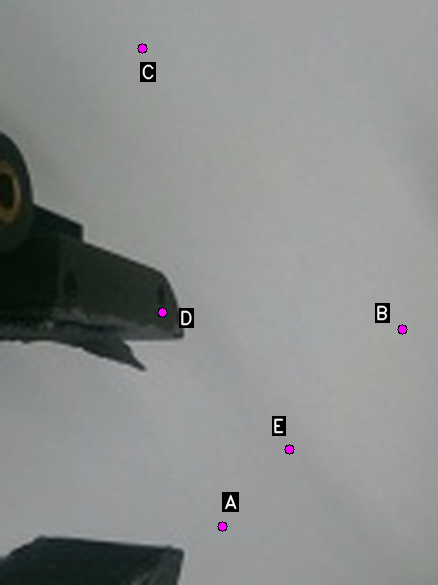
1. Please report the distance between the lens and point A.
22.4 centimeters
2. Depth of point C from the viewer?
19.1 centimeters
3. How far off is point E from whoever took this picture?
23.9 centimeters
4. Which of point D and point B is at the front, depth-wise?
point D
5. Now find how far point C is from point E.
13.1 centimeters
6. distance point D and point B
18.4 centimeters
